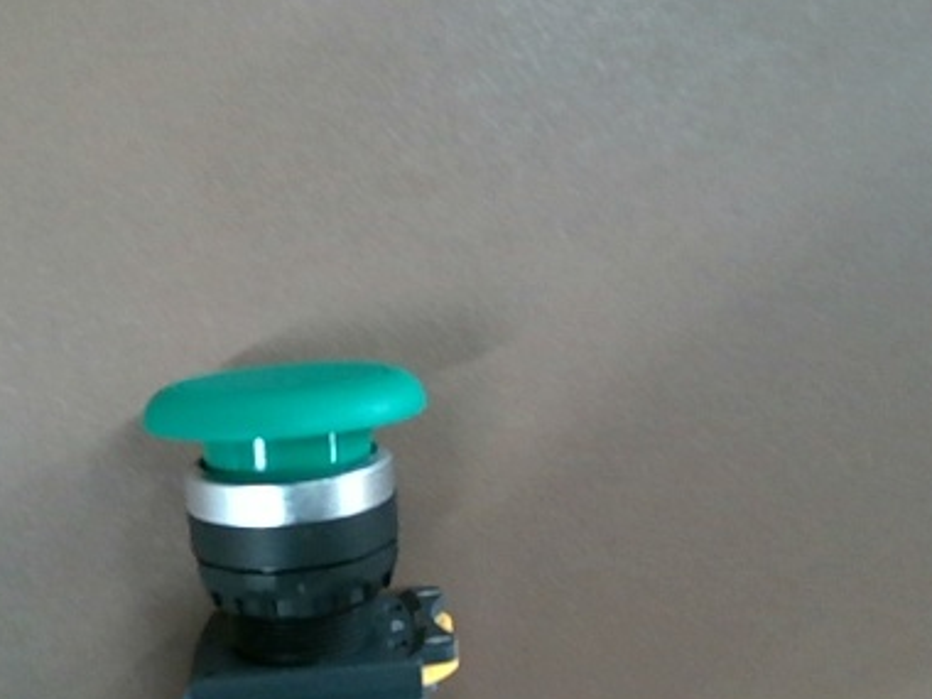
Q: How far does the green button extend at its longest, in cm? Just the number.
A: 3.5
